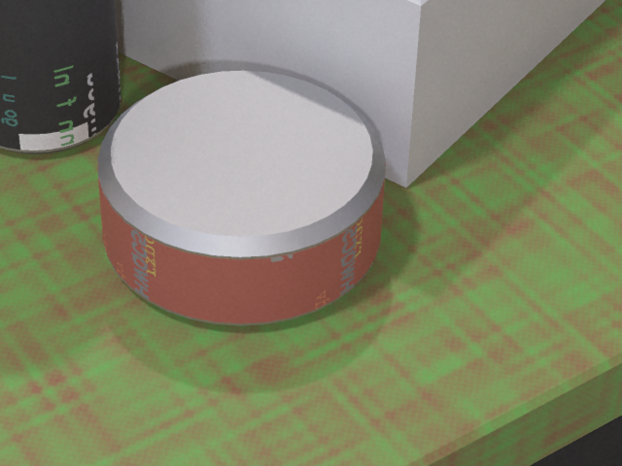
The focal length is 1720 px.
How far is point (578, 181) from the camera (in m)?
0.553
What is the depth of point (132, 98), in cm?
57.9
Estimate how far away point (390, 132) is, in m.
0.537
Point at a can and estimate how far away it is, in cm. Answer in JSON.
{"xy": [241, 197], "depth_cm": 48.9}
